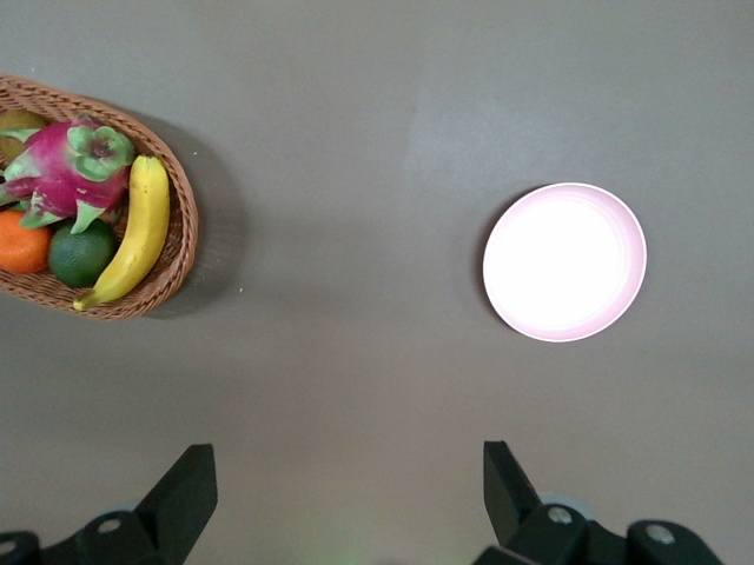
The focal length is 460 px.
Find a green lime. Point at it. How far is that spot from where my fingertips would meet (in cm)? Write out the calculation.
Where the fingertips would meet: pixel (349, 450), depth ≈ 16.4 cm
Green lime: pixel (79, 258), depth ≈ 52.0 cm
Forward = object depth − fingertip depth = 52.0 − 16.4 = 35.6 cm
Right of the fingertips ≈ -33.5 cm
Down from the fingertips ≈ -9.0 cm
Straight-line distance = √(forward² + right² + down²) = √(35.6² + (-33.5)² + (-9.0)²) = 49.7 cm
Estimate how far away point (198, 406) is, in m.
0.641
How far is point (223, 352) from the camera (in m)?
0.621
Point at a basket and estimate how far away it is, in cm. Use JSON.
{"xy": [43, 288], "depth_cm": 55.3}
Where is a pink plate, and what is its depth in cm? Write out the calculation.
Location: (563, 267)
Opposite edges: (483, 262), (646, 262)
Span in pixels = 646 − 483 = 163 px
True span ≈ 19.6 cm
Distance from the camera = focal length × true span ÷ span in pixels = 460 × 19.6 ÷ 163 = 55.3 cm
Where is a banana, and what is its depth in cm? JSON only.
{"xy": [143, 244], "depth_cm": 52.4}
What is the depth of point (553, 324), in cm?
58.0
